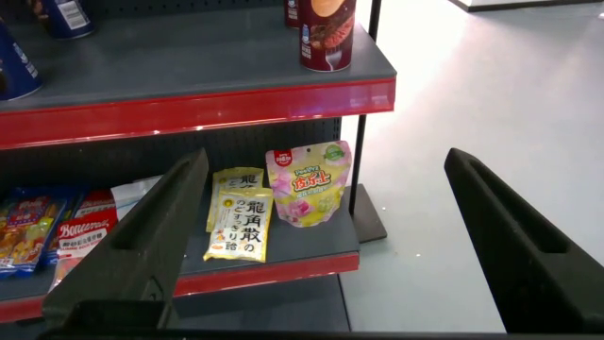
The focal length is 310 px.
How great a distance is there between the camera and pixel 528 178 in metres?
1.57

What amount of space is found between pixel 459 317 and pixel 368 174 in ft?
2.44

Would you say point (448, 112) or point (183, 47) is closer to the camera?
point (183, 47)

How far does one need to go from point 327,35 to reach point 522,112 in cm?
211.2

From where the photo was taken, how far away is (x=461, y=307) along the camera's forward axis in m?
1.13

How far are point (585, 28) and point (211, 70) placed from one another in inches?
145.41

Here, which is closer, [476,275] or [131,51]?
[131,51]

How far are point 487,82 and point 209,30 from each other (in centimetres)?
225.1

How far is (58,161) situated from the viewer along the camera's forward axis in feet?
2.52

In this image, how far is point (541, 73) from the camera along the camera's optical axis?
2.23m

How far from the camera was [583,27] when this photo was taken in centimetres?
271.9

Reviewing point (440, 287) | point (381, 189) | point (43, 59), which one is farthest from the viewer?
point (381, 189)

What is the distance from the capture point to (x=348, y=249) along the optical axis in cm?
69.5

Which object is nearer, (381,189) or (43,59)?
(43,59)

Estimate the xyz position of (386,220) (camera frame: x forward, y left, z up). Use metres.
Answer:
(1.398, -0.399, -0.225)

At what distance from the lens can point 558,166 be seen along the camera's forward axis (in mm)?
1635

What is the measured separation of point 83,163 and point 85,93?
1.721 feet

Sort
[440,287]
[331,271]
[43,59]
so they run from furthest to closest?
[440,287], [331,271], [43,59]

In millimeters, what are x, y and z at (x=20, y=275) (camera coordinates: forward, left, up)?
(646, 579, -217)

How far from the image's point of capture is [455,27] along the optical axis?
8.959 feet

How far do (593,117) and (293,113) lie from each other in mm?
2403

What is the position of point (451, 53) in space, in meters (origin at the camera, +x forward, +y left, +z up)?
(2.424, -1.213, 0.930)

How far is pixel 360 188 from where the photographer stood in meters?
1.46
